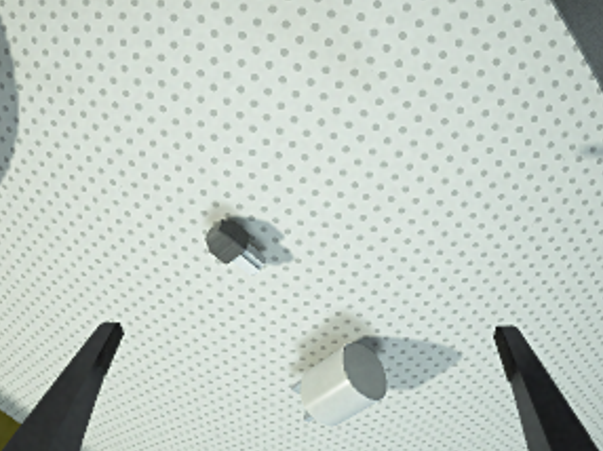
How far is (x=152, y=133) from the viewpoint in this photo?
24.1cm

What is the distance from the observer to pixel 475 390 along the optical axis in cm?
34.1

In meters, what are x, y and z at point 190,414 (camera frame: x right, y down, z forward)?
(-0.089, 0.151, 0.379)

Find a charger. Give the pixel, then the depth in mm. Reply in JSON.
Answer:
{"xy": [342, 384], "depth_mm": 285}

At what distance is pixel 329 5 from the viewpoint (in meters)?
0.199

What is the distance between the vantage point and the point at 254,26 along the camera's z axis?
0.679ft

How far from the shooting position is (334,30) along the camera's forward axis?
205mm

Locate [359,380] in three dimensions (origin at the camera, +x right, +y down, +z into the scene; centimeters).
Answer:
(3.3, 9.2, 28.8)

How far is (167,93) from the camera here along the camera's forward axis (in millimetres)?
228

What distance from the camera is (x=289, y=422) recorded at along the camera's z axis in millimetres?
374

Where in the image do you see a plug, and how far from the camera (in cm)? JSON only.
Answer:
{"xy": [235, 247], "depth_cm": 25.8}

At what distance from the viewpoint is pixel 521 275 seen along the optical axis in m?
0.276
